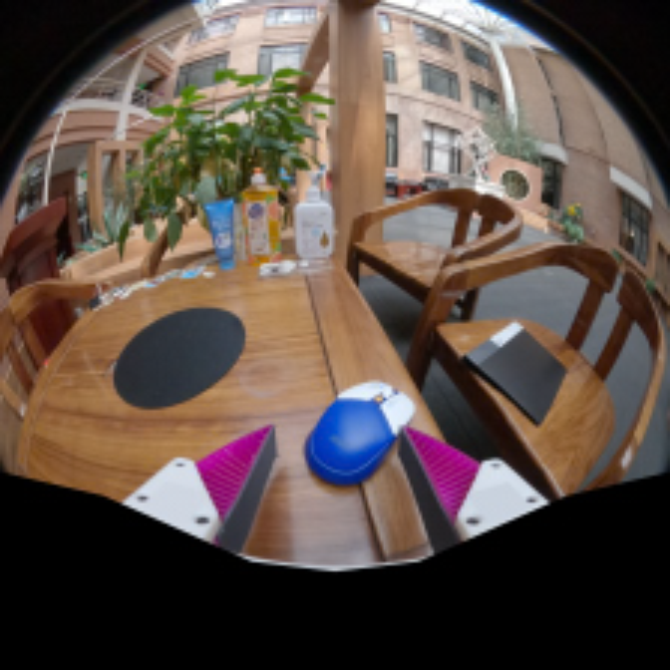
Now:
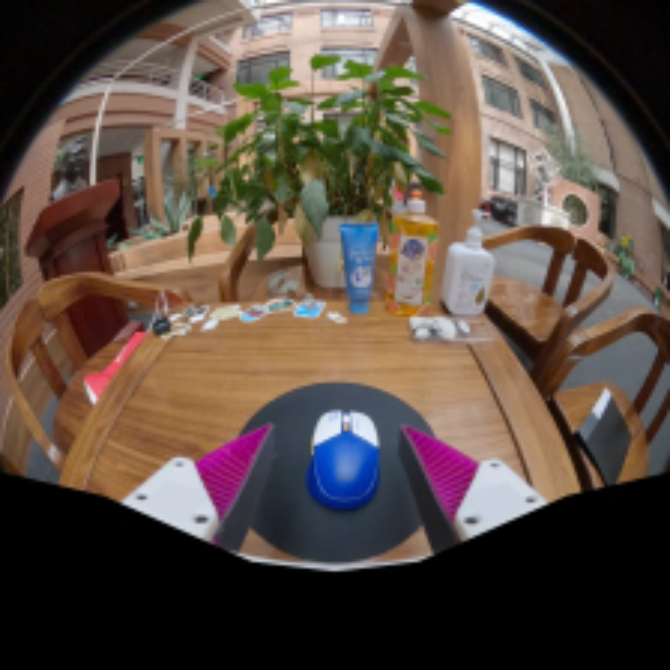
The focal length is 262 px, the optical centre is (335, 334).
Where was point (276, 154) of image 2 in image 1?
[185, 158]
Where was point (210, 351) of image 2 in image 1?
[122, 309]
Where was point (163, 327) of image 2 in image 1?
[95, 303]
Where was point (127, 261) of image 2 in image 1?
[73, 274]
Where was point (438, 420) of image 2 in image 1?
[253, 321]
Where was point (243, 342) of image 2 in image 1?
[142, 299]
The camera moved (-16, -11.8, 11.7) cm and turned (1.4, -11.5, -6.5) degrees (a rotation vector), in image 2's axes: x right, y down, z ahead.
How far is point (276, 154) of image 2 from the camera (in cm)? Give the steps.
Same point in image 1: (185, 158)
Lens distortion: too large to triangulate
Depth ≈ 65.8 cm
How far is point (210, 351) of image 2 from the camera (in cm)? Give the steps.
Same point in image 1: (122, 309)
Lens distortion: too large to triangulate
Depth ≈ 38.7 cm
